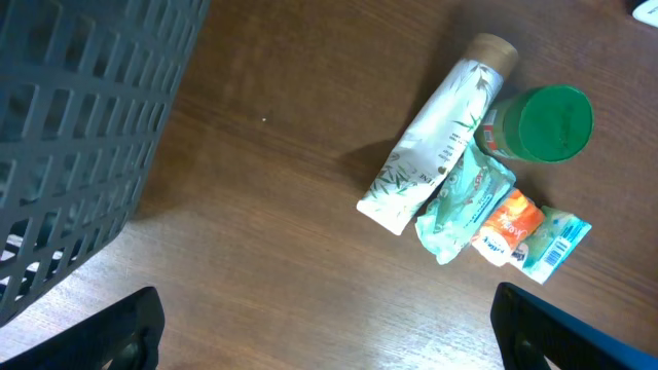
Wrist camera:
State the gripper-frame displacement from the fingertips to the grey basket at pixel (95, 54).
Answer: 121 mm to the left, 58 mm up and 113 mm forward in the gripper frame.
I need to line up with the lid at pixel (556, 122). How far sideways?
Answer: For the lid at pixel (556, 122): 192 mm to the right.
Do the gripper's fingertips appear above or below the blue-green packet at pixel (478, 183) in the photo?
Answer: In the photo, the gripper's fingertips are below the blue-green packet at pixel (478, 183).
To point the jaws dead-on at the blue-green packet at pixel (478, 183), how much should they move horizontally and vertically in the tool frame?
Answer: To line the gripper up with the blue-green packet at pixel (478, 183) in its own frame, it should move 147 mm to the right and 70 mm down.
